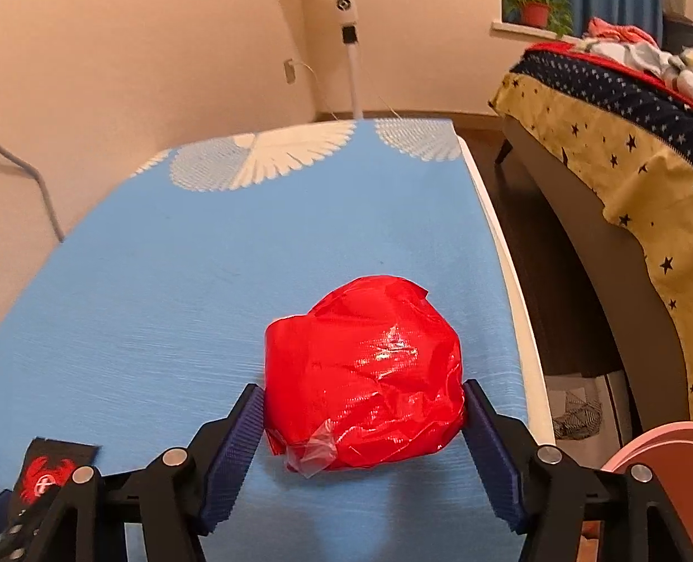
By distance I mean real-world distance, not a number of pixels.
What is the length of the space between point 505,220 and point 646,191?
1.771 ft

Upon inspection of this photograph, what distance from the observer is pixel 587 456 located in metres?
0.33

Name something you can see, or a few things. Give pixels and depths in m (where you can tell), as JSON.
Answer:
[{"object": "packet", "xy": [46, 474]}, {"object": "standing fan", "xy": [347, 22], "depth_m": 0.908}, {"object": "crumpled red plastic wrapper", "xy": [364, 373], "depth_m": 0.105}]

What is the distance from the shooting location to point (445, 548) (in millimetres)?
97

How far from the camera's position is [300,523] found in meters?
0.11

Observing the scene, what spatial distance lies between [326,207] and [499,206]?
0.74m

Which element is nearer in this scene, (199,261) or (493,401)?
(493,401)

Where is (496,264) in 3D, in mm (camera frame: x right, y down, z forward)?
(90, -11, 193)

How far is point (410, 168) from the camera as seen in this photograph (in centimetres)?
31.2

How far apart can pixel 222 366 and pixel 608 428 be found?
1.591 ft

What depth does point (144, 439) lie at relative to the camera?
0.14 meters

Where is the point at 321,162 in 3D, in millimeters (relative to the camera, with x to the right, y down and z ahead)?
(-27, -127, 351)

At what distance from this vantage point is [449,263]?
0.21 m

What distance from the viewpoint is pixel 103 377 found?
176 mm

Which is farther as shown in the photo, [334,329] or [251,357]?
[251,357]

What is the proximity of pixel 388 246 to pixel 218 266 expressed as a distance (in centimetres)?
12.4

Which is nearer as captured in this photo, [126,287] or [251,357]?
[251,357]

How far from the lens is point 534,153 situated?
0.68 metres
